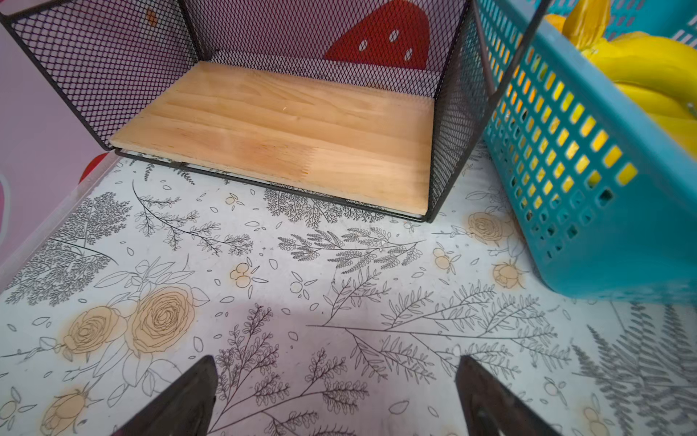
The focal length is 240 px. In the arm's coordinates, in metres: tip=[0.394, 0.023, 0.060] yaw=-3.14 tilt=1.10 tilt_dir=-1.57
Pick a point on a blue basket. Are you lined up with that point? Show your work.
Blue basket: pixel (603, 234)
Where the gripper would land if it went straight down: (336, 385)
Error right in the image ≈ 0.132 m
Error up in the image ≈ 0.053 m
Image right, in the arm's axes = (cos(yaw), sin(yaw)) = (cos(-3.14), sin(-3.14)) = (-1.000, -0.002)
Image up, in the arm's axes = (-sin(yaw), cos(yaw)) = (0.002, -1.000)
Move = error right × image right + error up × image up = 0.132 × (-1.000, -0.002) + 0.053 × (0.002, -1.000) = (-0.132, -0.053) m
New position = tip + move = (0.394, 0.023) + (-0.132, -0.053) = (0.262, -0.030) m
Length of the move = √((-0.132)² + (-0.053)²) = 0.142 m
Lined up (within 0.02 m)? 0.142 ≥ 0.02, so no
